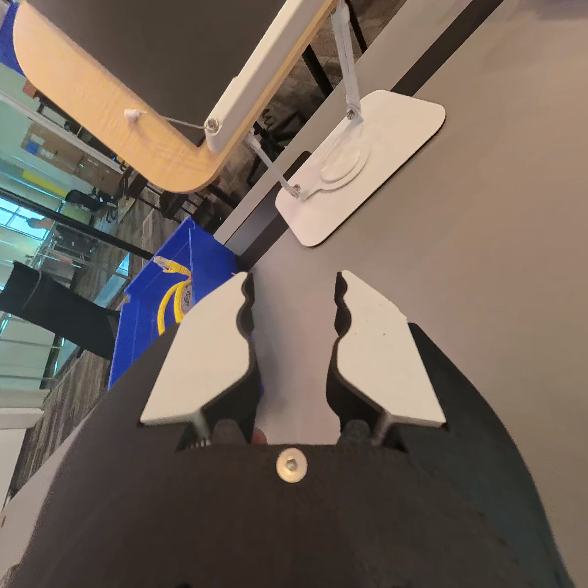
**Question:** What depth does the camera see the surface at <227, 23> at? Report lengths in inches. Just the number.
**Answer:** 8.4

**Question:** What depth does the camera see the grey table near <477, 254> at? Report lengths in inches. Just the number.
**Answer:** 8.5

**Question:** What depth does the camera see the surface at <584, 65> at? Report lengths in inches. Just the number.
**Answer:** 8.4

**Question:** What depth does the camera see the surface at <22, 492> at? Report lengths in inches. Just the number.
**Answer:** 36.4

